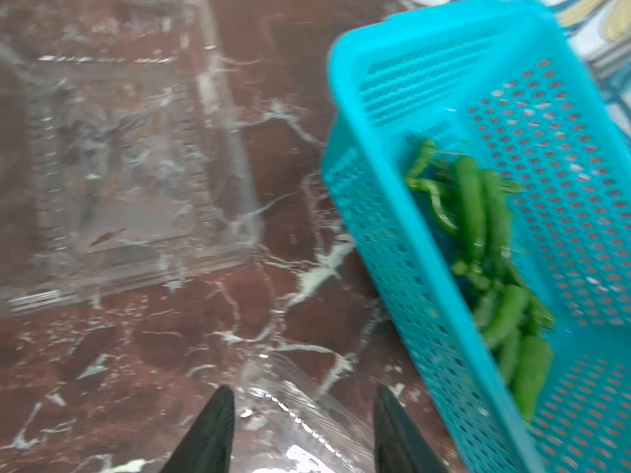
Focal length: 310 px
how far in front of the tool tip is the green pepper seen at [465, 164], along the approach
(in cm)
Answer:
20.9 cm
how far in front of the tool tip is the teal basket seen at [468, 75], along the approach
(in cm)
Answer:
28.1 cm
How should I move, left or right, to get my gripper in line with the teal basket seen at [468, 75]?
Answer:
Right
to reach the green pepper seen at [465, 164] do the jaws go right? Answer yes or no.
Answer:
Yes
